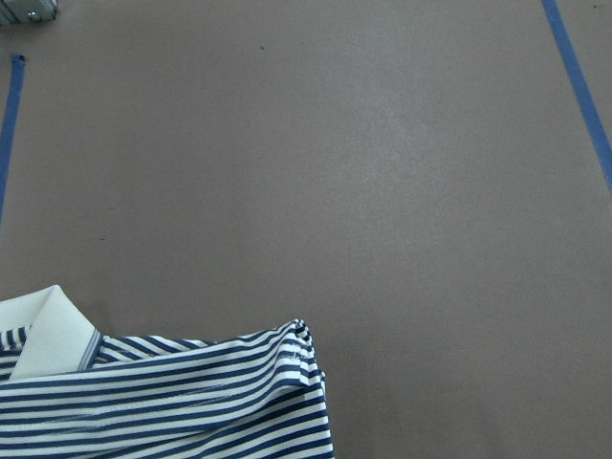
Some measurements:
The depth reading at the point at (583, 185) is 27.8 centimetres.
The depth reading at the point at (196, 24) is 34.1 centimetres.
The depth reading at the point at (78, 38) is 34.2 centimetres.
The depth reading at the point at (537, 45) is 31.6 centimetres.
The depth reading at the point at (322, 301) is 26.1 centimetres.
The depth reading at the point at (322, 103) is 31.0 centimetres.
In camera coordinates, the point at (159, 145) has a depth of 30.4 centimetres.
